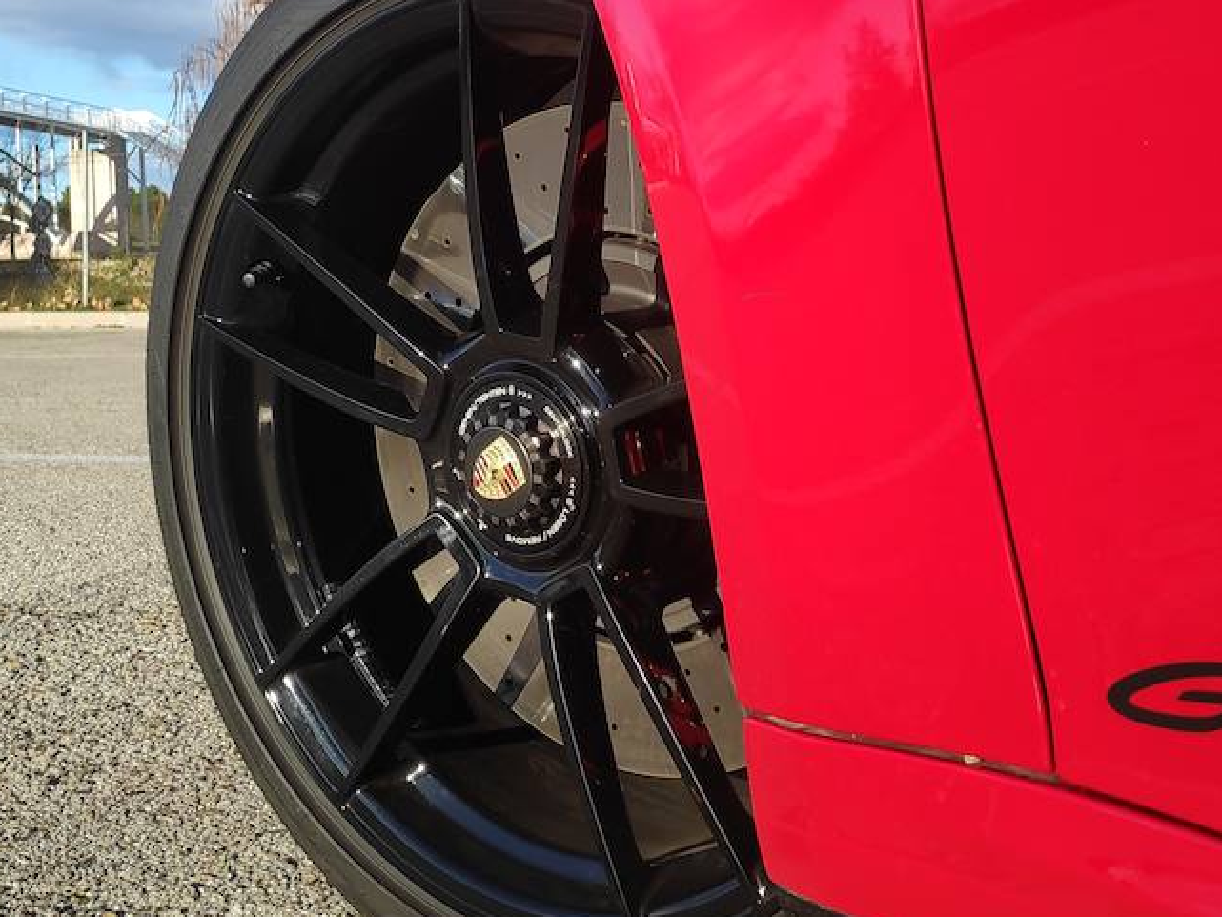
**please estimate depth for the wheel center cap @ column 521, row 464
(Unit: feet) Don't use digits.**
four feet

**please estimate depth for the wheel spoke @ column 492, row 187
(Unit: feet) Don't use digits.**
four feet

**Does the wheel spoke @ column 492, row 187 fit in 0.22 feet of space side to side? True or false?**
true

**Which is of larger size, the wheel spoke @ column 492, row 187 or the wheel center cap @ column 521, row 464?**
the wheel spoke

